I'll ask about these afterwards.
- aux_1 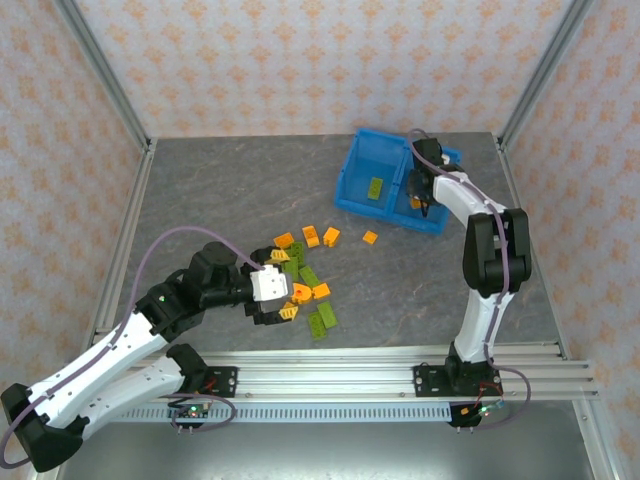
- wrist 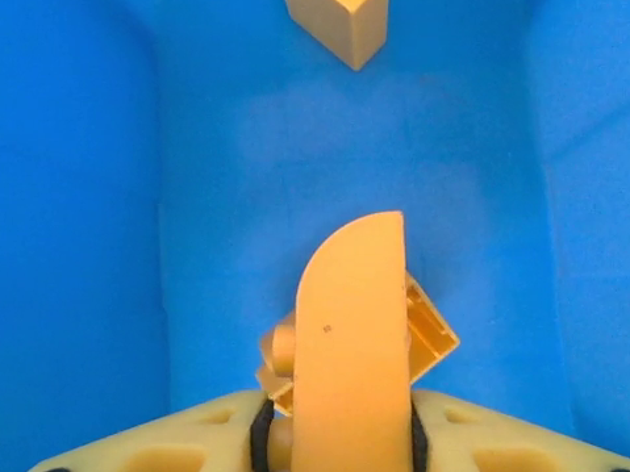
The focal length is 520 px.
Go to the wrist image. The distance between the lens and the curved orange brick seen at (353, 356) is 84 mm.
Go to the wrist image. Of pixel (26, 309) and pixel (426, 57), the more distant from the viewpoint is pixel (426, 57).
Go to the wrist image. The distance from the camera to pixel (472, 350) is 160 mm.
